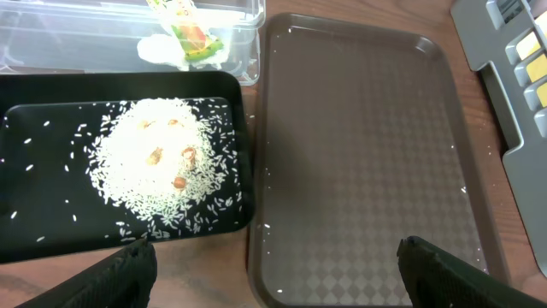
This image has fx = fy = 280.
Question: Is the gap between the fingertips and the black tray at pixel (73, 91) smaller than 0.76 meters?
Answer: yes

